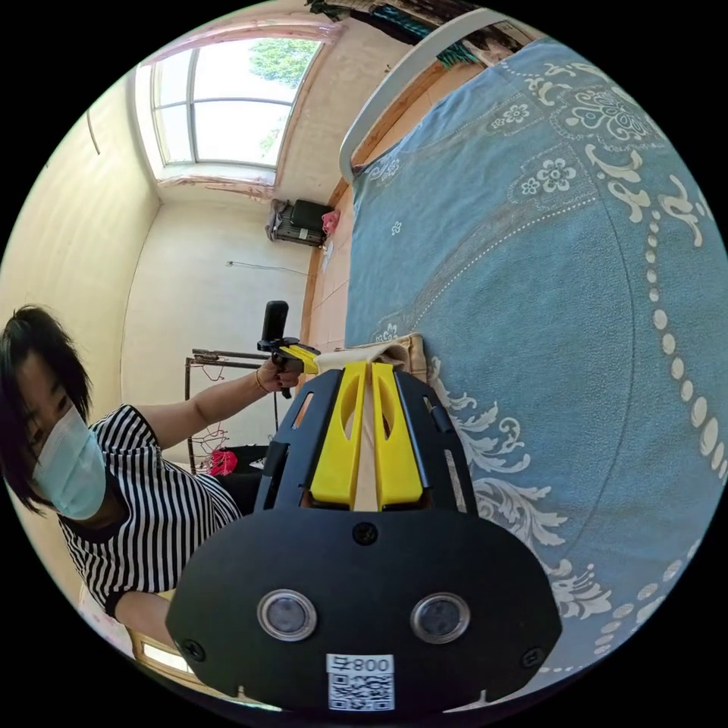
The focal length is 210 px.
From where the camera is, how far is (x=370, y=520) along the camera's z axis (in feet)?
0.16

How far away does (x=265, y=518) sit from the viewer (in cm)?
4.6

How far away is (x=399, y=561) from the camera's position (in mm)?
39

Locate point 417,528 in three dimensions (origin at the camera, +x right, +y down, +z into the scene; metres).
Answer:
(0.013, 0.040, 0.046)

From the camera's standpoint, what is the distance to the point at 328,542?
42 millimetres

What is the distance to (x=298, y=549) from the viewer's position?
0.132 feet

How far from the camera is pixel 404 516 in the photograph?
0.160 ft

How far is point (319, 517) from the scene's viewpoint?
4.8 cm

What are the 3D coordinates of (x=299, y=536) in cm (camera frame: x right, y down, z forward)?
(-1.7, 4.1, 4.3)

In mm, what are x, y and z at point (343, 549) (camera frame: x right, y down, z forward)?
(-6, 43, 41)

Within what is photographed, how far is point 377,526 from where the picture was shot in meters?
0.05

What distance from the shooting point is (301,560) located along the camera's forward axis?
3.8cm
